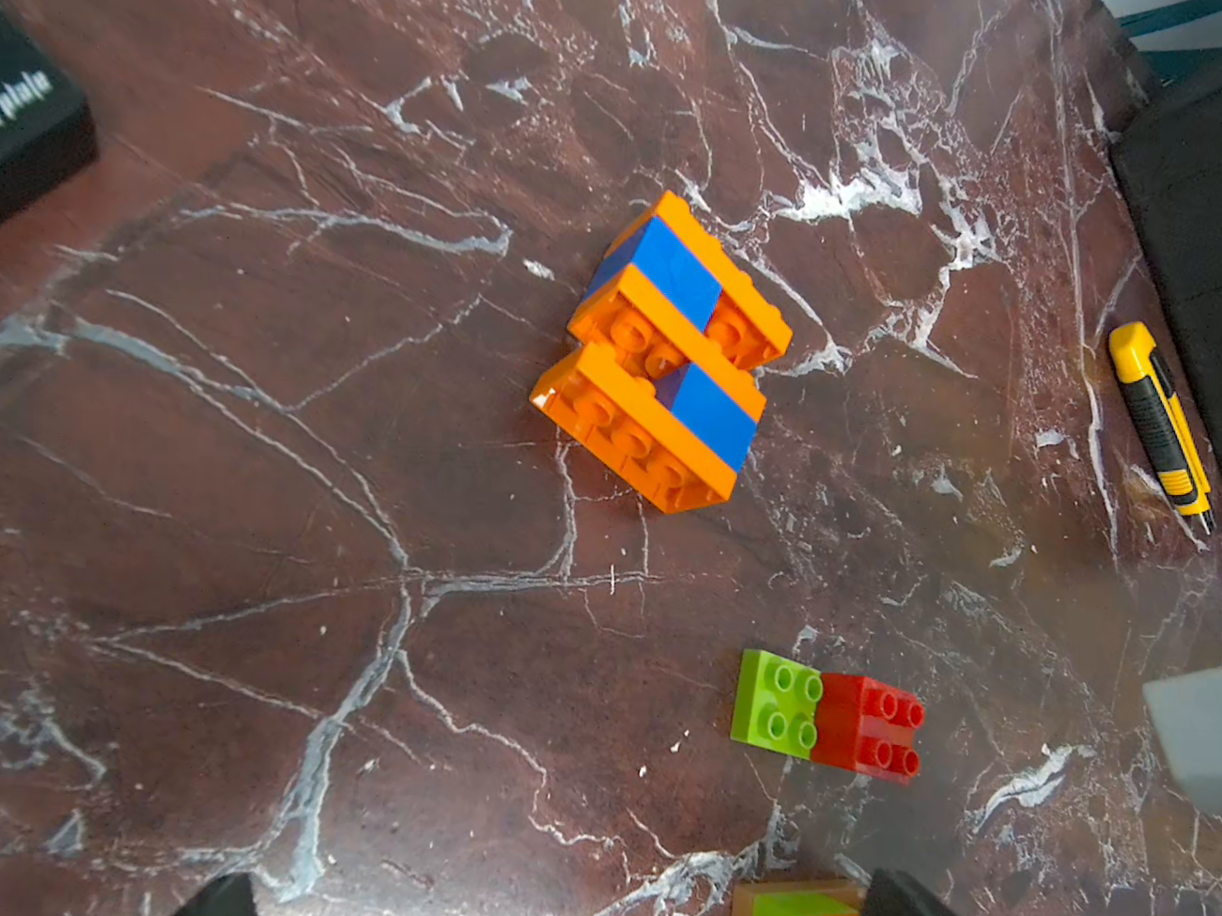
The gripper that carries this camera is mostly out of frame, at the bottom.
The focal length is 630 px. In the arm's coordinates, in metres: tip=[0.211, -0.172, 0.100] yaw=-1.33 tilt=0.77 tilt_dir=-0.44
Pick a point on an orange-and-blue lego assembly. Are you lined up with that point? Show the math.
Orange-and-blue lego assembly: pixel (665, 364)
Going straight down, the gripper lands at: (385, 774)
Error right in the image ≈ 0.081 m
Error up in the image ≈ 0.115 m
Image right, in the arm's axes = (cos(yaw), sin(yaw)) = (cos(-1.33), sin(-1.33)) = (0.238, -0.971)
Image up, in the arm's axes = (-sin(yaw), cos(yaw)) = (0.971, 0.238)
Move = error right × image right + error up × image up = 0.081 × (0.238, -0.971) + 0.115 × (0.971, 0.238) = (0.131, -0.051) m
New position = tip + move = (0.211, -0.172) + (0.131, -0.051) = (0.342, -0.223) m
Length of the move = √(0.131² + (-0.051)²) = 0.141 m
Lined up (within 0.02 m)? 0.141 ≥ 0.02, so no
